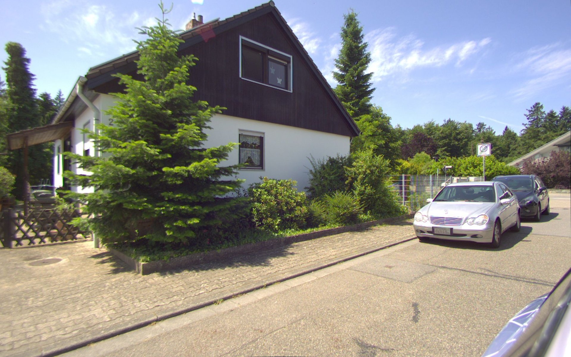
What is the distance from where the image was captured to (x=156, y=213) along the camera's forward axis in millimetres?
4969

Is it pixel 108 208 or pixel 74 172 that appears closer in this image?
pixel 108 208

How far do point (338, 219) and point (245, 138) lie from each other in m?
3.92

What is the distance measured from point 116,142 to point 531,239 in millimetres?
9451

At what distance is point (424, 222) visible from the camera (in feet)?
23.3

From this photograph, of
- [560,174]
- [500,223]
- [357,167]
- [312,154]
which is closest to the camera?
[500,223]

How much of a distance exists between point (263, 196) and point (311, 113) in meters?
5.14

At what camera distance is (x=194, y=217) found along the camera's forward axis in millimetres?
5563

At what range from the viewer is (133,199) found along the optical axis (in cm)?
492

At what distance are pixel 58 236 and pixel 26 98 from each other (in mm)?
24566

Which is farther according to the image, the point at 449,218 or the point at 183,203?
the point at 449,218

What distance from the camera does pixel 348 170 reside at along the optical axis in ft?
32.6

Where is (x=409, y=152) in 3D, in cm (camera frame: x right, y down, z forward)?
(2958, -502, 6817)

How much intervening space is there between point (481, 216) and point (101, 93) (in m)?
9.00

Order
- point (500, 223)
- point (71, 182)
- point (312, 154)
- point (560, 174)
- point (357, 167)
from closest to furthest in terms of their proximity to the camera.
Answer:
point (71, 182)
point (500, 223)
point (357, 167)
point (312, 154)
point (560, 174)

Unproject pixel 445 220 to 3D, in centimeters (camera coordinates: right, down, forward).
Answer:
(375, 101, 678)

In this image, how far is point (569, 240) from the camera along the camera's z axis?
6.85m

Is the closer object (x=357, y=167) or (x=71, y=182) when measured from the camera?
(x=71, y=182)

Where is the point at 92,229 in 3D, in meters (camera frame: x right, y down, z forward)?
(-3.39, 0.94, 5.30)

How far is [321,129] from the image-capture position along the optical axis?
39.0 ft

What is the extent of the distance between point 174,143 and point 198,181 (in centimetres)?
87

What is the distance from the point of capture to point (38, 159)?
24913 millimetres

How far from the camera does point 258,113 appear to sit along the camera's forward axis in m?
9.76
